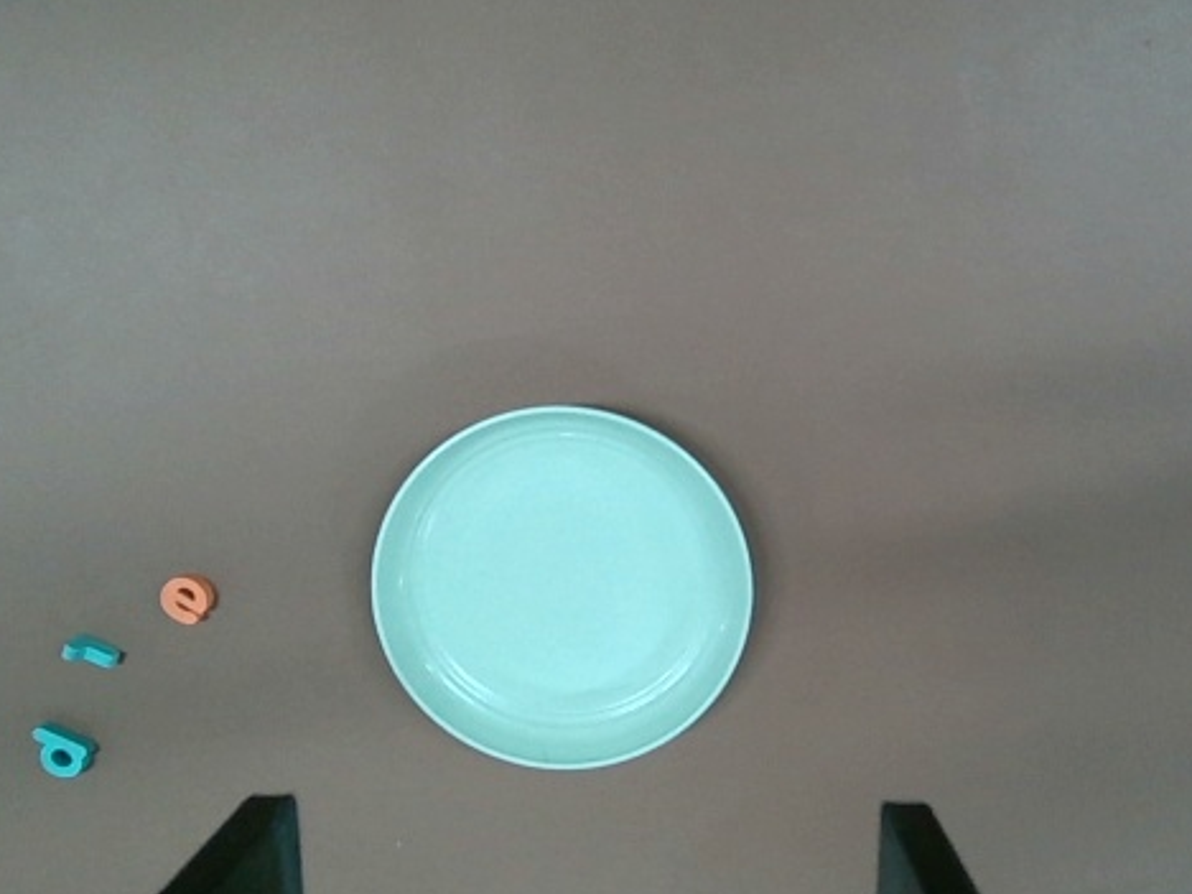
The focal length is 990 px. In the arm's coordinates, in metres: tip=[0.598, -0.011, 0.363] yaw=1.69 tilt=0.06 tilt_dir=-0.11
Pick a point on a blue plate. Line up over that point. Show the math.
Blue plate: at (564, 574)
Where the gripper would land: (645, 458)
Gap right in the image ≈ -0.045 m
Gap up in the image ≈ -0.064 m
Image right, in the arm's axes = (cos(yaw), sin(yaw)) = (cos(1.69), sin(1.69)) = (-0.119, 0.993)
Image up, in the arm's axes = (-sin(yaw), cos(yaw)) = (-0.993, -0.119)
Move = gap right × image right + gap up × image up = -0.045 × (-0.119, 0.993) + (-0.064) × (-0.993, -0.119) = (0.069, -0.037) m
New position = tip + move = (0.598, -0.011) + (0.069, -0.037) = (0.667, -0.048) m
Length of the move = √(0.069² + (-0.037)²) = 0.078 m
Already lined up (within 0.02 m)? 0.078 ≥ 0.02, so no
